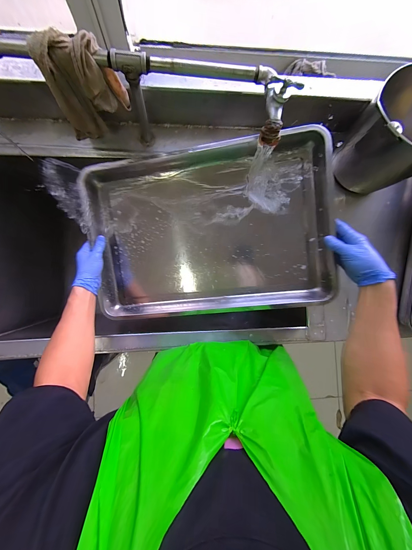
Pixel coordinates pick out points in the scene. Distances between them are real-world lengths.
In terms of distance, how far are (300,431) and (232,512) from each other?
4.31 inches

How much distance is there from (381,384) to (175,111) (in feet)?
2.339

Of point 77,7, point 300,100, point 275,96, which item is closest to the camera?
point 275,96

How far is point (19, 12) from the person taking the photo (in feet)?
1.416

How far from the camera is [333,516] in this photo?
0.546ft

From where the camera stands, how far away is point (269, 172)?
0.519 m

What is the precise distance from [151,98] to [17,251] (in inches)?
21.81

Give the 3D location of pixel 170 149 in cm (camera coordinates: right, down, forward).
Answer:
(-9.5, -33.0, 56.3)

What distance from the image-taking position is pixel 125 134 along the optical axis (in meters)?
0.561

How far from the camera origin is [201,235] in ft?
1.867

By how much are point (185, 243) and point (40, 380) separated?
1.322 ft

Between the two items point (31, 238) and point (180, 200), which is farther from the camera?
point (31, 238)

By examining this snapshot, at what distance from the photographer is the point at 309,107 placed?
1.798ft

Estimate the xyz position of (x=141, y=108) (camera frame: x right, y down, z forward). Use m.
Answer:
(-0.137, -0.353, 0.452)

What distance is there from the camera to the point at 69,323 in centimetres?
44.1

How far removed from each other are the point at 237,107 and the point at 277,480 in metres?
0.694

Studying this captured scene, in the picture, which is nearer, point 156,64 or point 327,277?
point 156,64

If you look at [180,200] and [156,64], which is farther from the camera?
[180,200]

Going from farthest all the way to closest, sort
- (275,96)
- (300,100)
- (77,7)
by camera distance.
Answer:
(300,100) → (77,7) → (275,96)

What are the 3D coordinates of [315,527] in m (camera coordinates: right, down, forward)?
(0.079, 0.183, 0.161)

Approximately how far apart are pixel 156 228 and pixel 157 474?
0.504m

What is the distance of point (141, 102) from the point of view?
0.439 m

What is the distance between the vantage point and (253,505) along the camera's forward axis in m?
0.169
